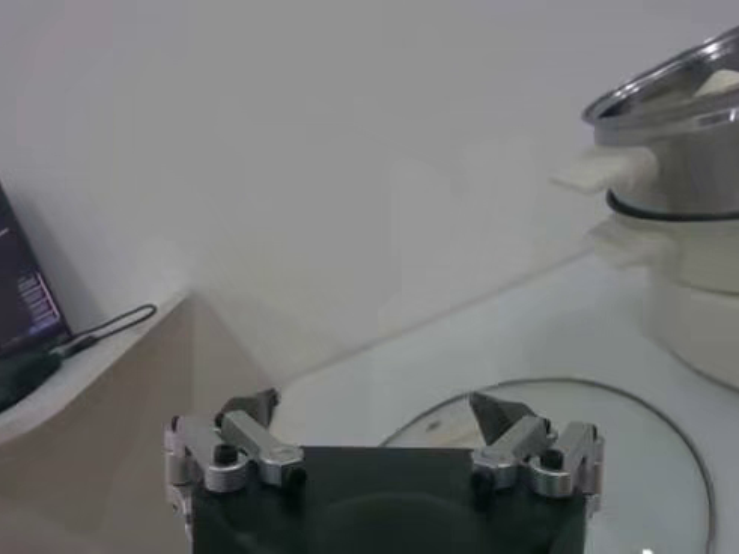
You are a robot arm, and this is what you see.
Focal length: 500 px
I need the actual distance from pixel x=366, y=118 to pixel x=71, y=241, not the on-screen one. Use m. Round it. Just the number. 0.47
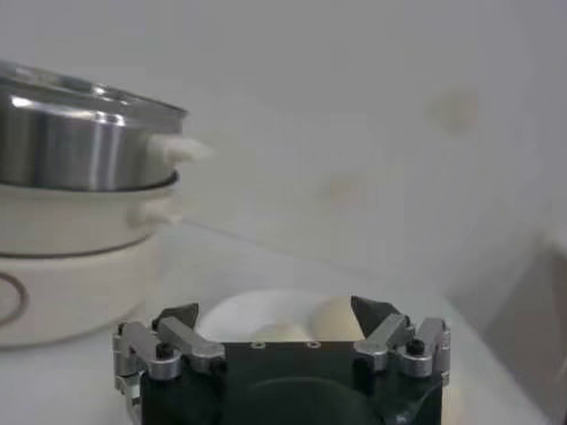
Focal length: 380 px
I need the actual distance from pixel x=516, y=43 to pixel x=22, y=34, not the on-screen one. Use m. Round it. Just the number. 0.83
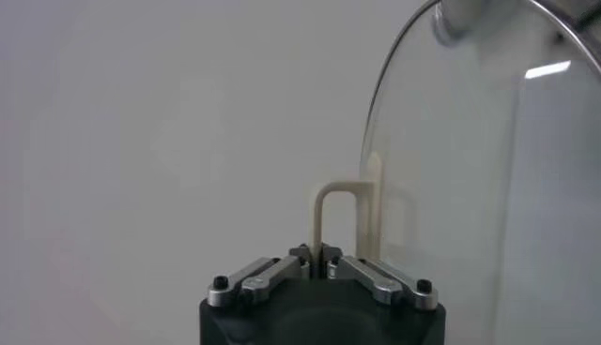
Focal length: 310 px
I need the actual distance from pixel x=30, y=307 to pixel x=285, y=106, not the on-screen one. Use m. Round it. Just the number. 0.73
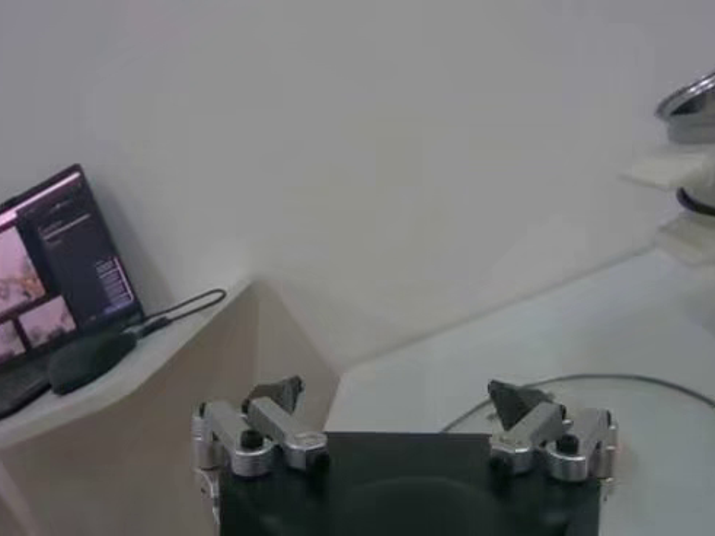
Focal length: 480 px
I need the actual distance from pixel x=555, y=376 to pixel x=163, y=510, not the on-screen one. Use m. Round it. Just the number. 0.80
